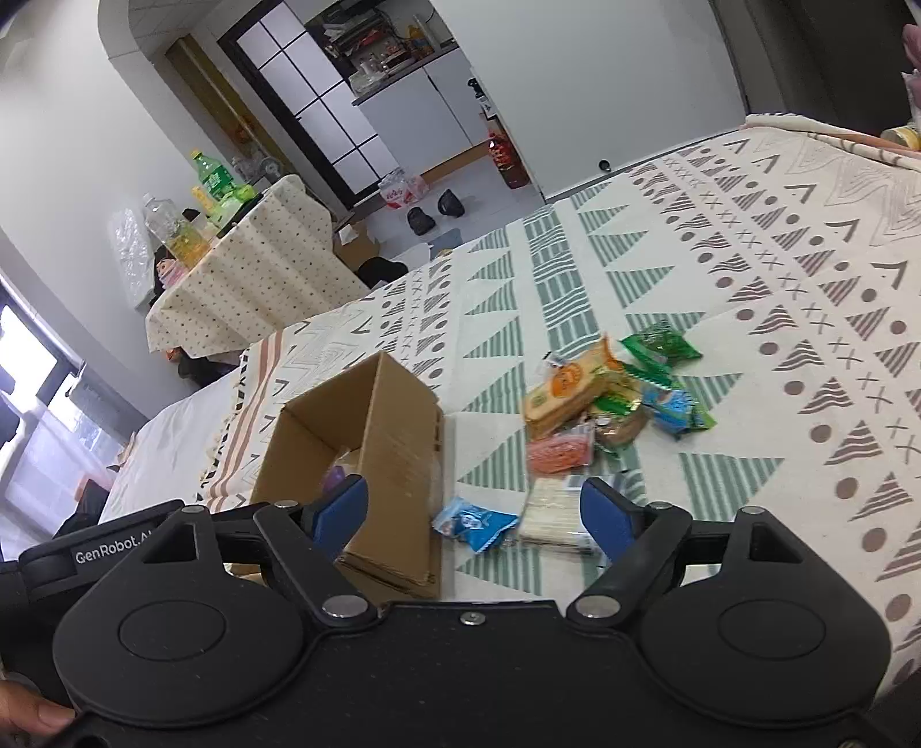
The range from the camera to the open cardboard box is 33 cm.
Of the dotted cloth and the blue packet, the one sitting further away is the dotted cloth.
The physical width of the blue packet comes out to 3 cm.
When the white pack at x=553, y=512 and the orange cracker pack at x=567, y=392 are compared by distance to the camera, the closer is the white pack.
